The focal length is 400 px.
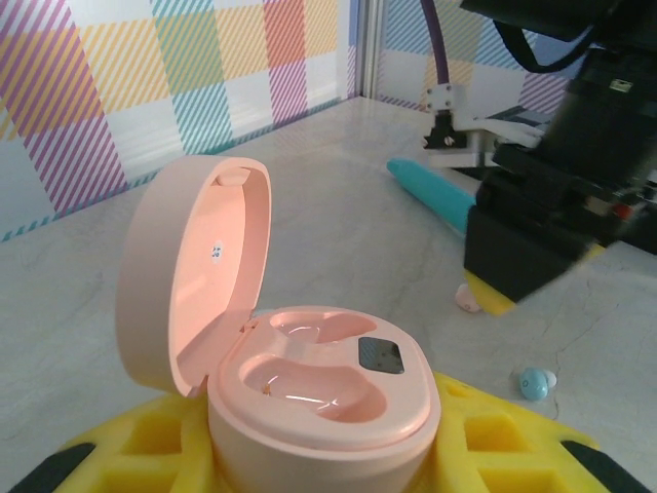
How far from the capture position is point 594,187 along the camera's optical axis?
0.600 ft

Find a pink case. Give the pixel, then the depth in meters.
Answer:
[319,394], 0.068 meters

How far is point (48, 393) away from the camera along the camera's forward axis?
26.0cm

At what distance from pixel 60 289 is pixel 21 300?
1.12 inches

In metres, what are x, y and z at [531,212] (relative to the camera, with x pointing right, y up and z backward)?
(0.108, 0.018, -0.207)

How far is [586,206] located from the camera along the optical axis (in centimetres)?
19.6

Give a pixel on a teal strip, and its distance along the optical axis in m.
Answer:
(431, 189), 0.428 m

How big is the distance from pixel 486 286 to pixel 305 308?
0.526 ft

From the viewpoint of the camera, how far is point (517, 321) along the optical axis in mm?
313

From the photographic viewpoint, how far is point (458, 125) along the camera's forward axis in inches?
9.89

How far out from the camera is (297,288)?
34.2 cm

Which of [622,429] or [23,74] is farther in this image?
[23,74]

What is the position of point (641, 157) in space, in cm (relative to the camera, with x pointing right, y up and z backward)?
(15.2, 4.3, -19.1)

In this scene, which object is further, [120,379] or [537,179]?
[120,379]

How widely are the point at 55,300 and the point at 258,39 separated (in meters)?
0.448

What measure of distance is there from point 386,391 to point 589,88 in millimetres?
205

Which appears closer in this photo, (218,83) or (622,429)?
(622,429)

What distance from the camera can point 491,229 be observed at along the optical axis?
0.713ft

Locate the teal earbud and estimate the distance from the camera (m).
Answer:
[534,383], 0.256 m

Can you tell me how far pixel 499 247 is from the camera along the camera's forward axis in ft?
0.709
